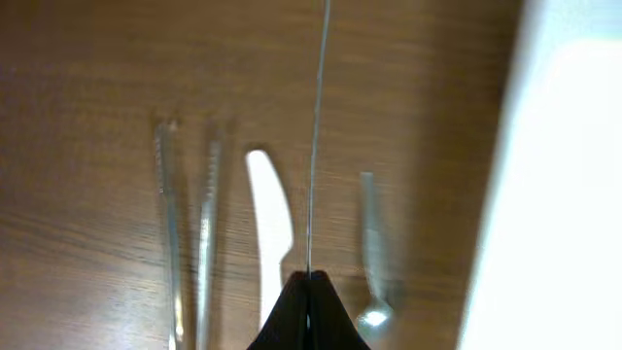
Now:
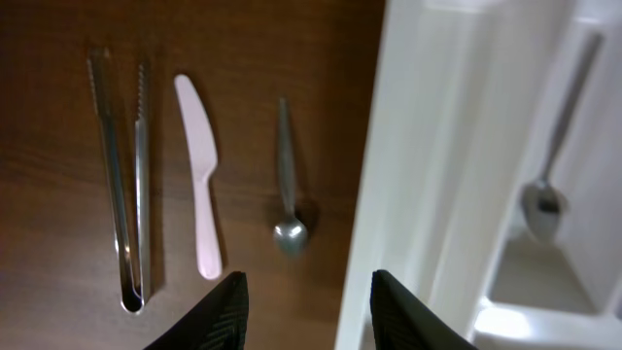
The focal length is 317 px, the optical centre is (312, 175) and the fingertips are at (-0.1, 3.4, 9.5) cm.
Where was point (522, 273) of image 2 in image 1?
out of view
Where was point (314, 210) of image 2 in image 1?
[400, 290]
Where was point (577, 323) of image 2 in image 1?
out of view
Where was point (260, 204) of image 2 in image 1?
[339, 285]
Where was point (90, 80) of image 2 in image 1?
[157, 157]
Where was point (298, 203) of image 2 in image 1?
[385, 286]
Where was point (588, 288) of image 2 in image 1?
out of view
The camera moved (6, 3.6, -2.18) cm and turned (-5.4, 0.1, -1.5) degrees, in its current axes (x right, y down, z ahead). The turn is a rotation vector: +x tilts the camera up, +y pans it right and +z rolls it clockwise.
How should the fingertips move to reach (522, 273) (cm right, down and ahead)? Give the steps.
Same point in image 1: out of view, so can't triangulate
Estimated depth ≈ 23.6 cm
Right of the camera ≈ 15.9 cm
Down from the camera ≈ 7.4 cm
Offset = (right, down, depth) - fingertips = (15.9, 7.4, 23.6) - (-0.1, 3.4, 9.5) = (16.0, 4.0, 14.1) cm
Between the fingers? no
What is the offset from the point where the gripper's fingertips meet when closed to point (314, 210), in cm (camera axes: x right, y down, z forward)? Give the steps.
Same point in image 1: (400, 290)
Lens distortion: small
Corrected for the turn = (400, 290) rotated by (5.4, -0.1, 1.5) degrees = (394, 259)
Shift in x = 394 - 314 = 80 px
Pixels from centre = 394 - 312 = 82 px
Depth = (focal length × move right - pixels from centre × move ahead) / shift = (317 × 6 - 82 × (-2.18)) / 80 = (1902 - (-178.76)) / 80 = 2080.76 / 80 = 26.0 cm
Right of the camera = (x - centre x) × depth / focal length = (314 - 312) × 26.0 / 317 = 0.2 cm
Down from the camera = (y - centre y) × depth / focal length = (210 - 175) × 26.0 / 317 = 2.9 cm
Offset = (right, down, depth) - fingertips = (0.2, 2.9, 26.0) - (-0.1, 3.4, 9.5) = (0.3, -0.5, 16.5) cm
Between the fingers? no
